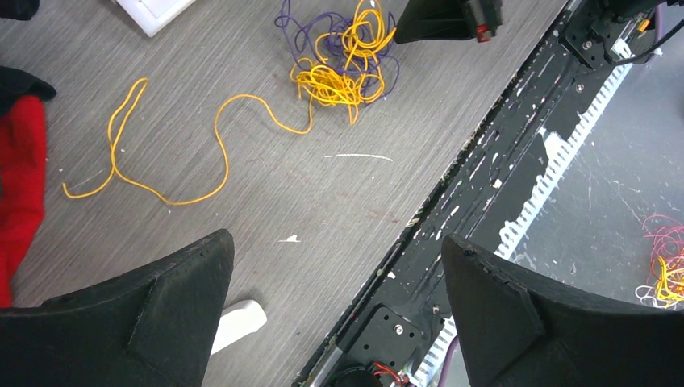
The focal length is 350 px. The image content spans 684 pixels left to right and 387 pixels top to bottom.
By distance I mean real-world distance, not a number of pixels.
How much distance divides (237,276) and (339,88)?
22.6cm

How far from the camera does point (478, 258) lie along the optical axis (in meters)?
0.111

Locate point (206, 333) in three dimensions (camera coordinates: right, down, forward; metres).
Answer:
(-0.046, 0.047, 0.119)

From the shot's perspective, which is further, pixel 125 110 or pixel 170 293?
pixel 125 110

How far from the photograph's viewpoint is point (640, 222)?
49.7 centimetres

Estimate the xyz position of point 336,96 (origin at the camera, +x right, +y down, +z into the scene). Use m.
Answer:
(-0.005, -0.106, 0.372)

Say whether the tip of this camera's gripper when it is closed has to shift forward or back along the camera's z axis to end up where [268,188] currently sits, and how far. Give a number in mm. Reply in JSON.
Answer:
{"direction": "forward", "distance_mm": 224}

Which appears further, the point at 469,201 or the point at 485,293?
the point at 469,201

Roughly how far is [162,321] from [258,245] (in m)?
0.287

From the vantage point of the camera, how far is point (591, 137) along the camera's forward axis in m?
0.472

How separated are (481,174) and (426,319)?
19.1 centimetres

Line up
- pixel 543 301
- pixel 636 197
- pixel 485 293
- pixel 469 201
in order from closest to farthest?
pixel 543 301, pixel 485 293, pixel 469 201, pixel 636 197

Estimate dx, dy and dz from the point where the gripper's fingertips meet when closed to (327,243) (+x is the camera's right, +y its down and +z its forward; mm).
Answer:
(-13, 36, 243)

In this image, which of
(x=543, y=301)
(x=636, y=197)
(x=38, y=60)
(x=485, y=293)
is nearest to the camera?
(x=543, y=301)

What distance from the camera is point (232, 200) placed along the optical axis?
1.196 ft

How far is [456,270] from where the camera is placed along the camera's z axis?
0.422 feet

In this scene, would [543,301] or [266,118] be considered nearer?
[543,301]

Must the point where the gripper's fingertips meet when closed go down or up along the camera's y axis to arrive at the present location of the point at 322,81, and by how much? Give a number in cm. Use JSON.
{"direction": "up", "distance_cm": 13.7}

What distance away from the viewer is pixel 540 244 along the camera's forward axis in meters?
0.458

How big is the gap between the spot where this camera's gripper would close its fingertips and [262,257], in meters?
0.245

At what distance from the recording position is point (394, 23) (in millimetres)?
396

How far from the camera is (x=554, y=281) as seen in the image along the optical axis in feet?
0.297

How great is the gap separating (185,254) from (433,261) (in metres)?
0.356

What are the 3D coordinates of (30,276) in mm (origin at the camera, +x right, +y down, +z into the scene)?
(-291, 75, 323)

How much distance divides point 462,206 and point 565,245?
167 mm

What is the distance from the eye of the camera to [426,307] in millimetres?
421

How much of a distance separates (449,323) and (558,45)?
390mm
